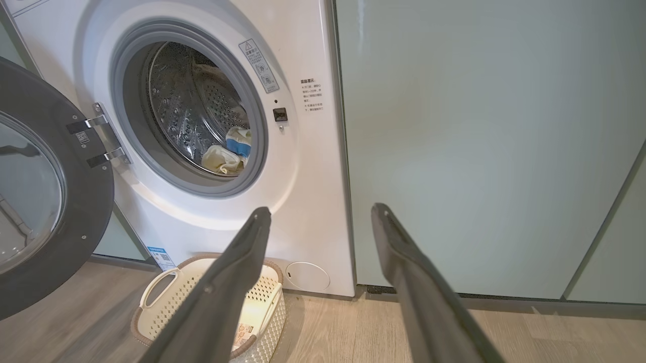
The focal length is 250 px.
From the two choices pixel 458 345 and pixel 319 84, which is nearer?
pixel 458 345

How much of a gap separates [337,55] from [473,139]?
22.6cm

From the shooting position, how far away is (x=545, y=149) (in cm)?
33.4

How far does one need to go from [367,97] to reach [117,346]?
0.834 metres

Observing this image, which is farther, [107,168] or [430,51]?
[107,168]

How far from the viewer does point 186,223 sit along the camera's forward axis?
0.583 m

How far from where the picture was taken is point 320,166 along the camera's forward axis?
41.9 centimetres

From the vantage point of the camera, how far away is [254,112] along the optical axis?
409mm

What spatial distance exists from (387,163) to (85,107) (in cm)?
59.4

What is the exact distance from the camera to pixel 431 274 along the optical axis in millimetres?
68

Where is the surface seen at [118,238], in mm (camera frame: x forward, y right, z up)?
(698, -586, -168)

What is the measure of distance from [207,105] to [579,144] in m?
0.855

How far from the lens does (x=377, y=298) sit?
0.614m

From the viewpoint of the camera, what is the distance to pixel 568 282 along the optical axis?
44.4 centimetres

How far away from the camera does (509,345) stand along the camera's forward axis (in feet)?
1.594

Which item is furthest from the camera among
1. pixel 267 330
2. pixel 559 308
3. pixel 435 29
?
pixel 559 308

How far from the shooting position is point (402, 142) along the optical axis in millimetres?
369

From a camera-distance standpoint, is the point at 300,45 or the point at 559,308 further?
the point at 559,308

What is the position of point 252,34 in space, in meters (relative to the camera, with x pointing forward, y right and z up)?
(0.345, -0.097, 0.209)

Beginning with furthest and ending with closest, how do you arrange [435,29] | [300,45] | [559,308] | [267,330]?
[559,308]
[267,330]
[300,45]
[435,29]

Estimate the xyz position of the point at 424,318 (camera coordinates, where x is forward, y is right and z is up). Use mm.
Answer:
(62, 27, -35)

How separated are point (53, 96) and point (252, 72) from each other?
36.5cm

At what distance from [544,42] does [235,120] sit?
722 millimetres
